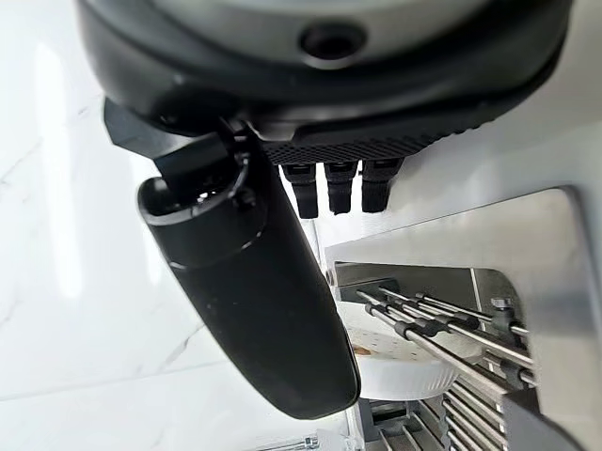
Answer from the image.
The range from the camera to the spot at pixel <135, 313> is 0.51 m.
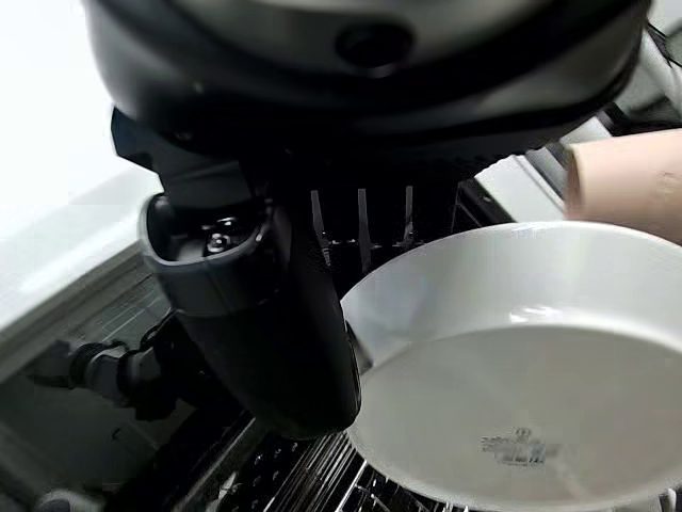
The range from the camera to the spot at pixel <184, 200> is 0.06 m.
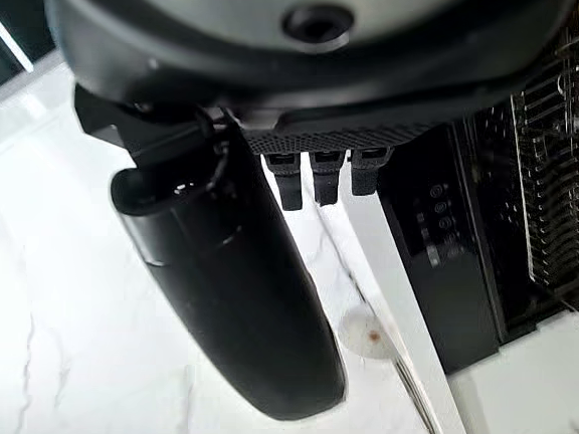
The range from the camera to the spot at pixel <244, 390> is 0.08 m.
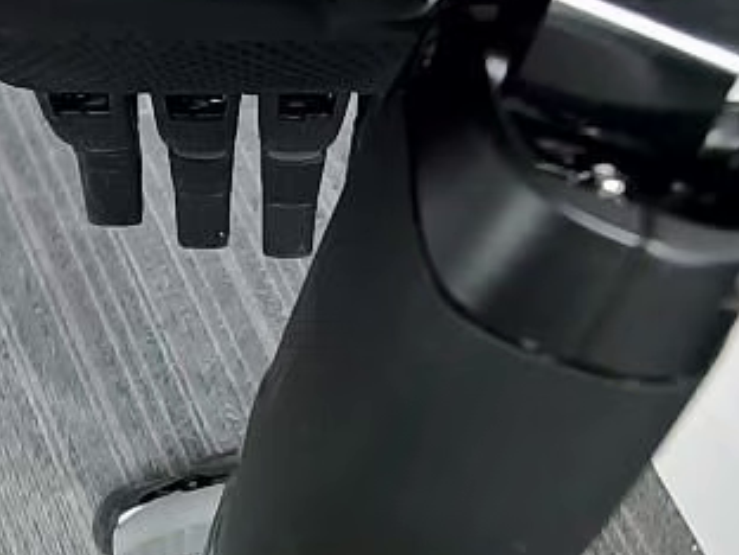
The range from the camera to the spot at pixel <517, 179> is 0.06 m.
